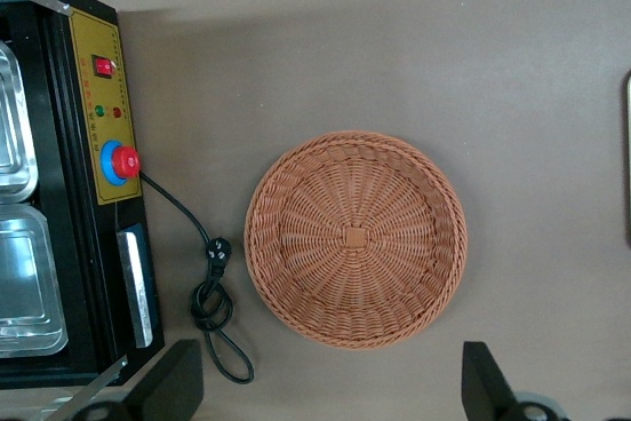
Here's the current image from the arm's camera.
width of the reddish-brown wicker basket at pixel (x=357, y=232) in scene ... 11.4 inches
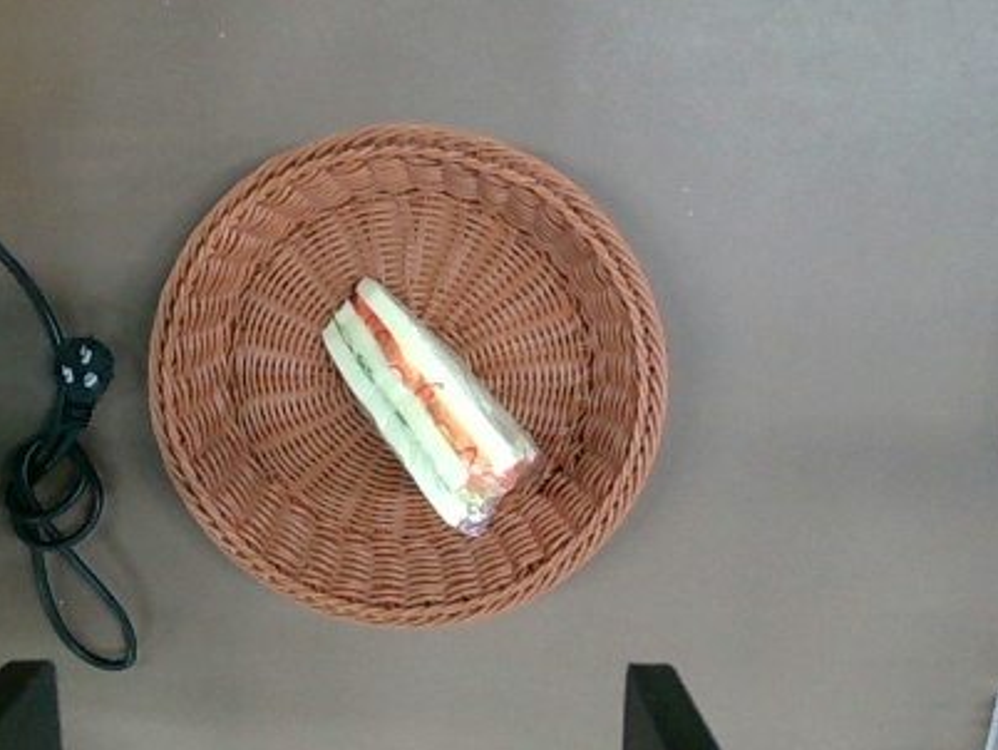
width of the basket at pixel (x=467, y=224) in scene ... 11.4 inches
